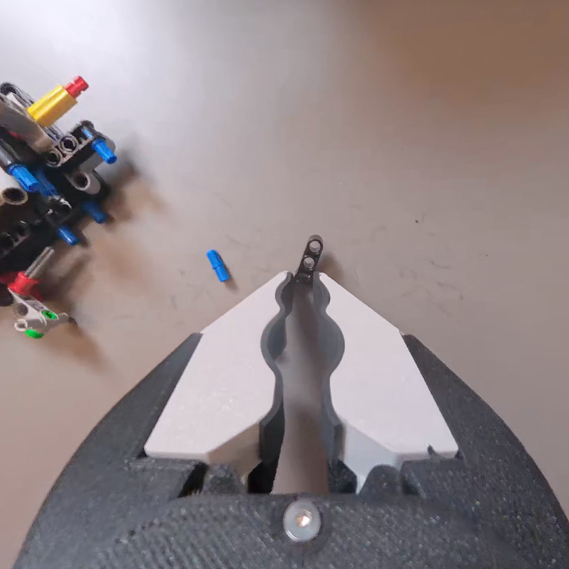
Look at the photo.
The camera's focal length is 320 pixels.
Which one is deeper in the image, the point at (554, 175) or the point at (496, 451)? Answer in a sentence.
The point at (554, 175), it's more distant.
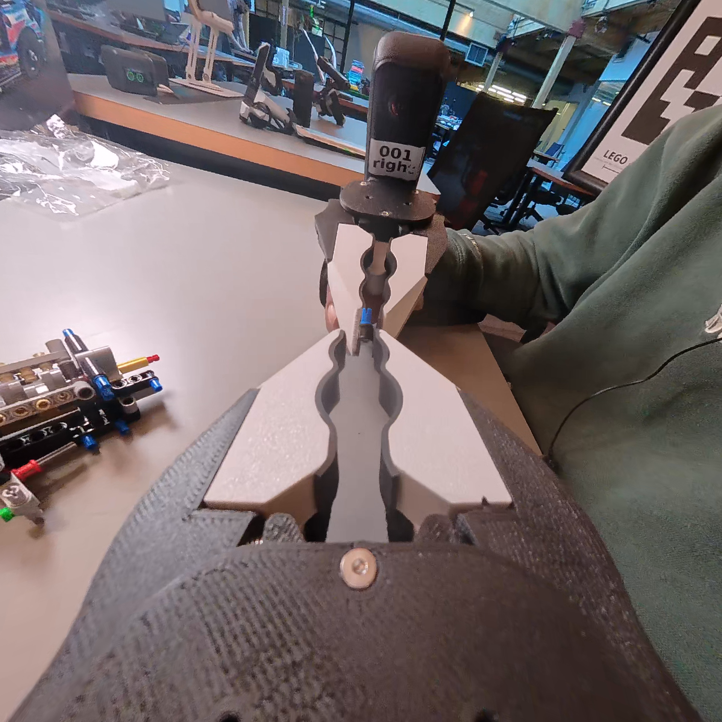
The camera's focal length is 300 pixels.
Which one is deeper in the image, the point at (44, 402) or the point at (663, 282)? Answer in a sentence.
The point at (663, 282), it's more distant.
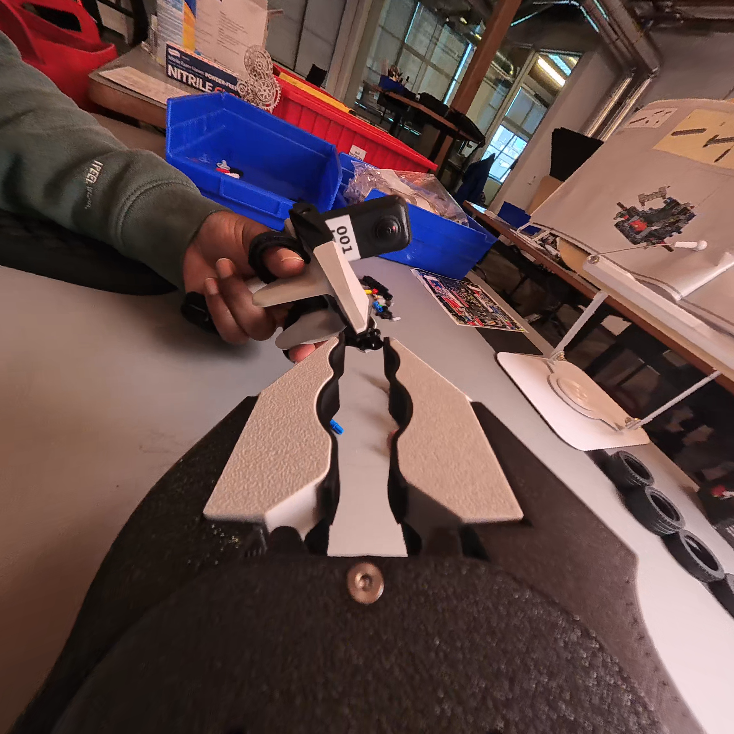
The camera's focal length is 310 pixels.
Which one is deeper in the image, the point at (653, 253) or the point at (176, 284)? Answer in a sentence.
The point at (653, 253), it's more distant.
